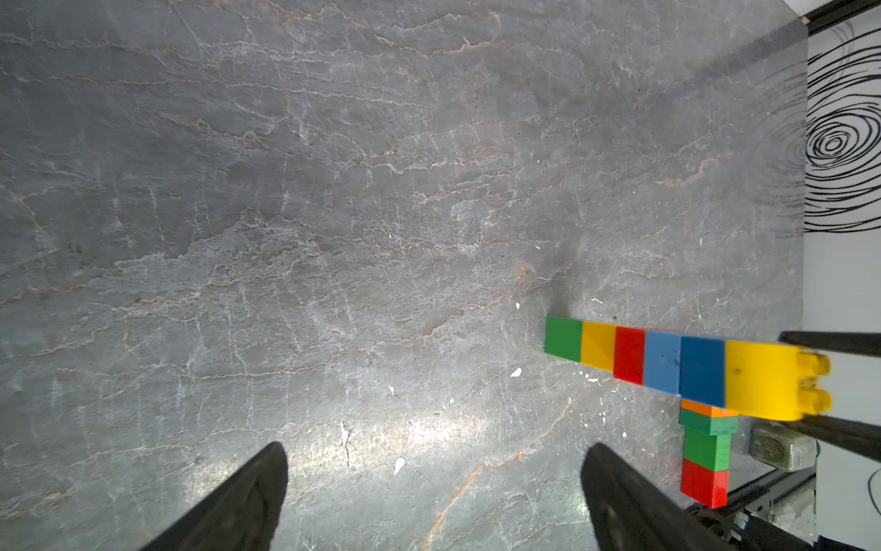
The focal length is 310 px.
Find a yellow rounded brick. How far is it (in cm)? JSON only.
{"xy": [772, 373], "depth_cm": 14.4}
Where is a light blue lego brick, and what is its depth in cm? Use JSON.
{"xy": [662, 343], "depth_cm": 17.8}
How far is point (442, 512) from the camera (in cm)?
23.4
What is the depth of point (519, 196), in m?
0.265
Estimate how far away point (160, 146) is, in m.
0.161
